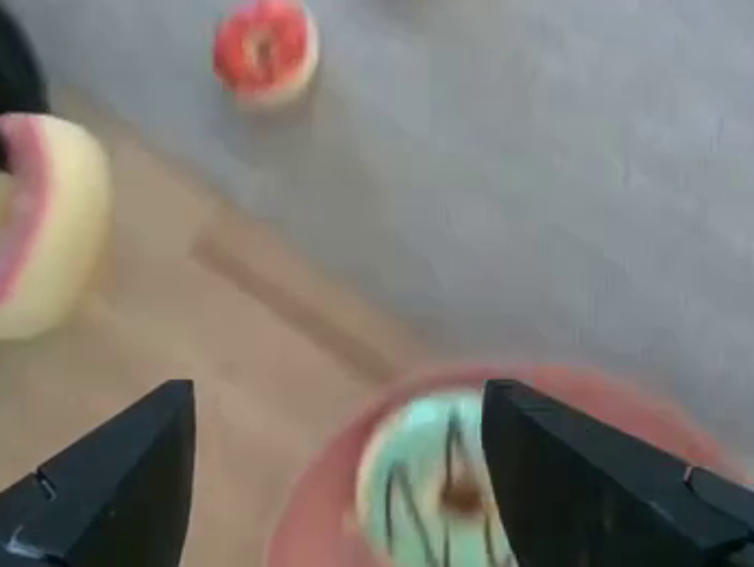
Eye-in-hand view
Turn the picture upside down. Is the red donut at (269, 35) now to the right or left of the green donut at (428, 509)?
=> right
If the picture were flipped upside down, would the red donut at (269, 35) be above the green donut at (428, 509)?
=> no
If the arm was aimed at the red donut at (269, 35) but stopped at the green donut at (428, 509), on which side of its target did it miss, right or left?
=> right
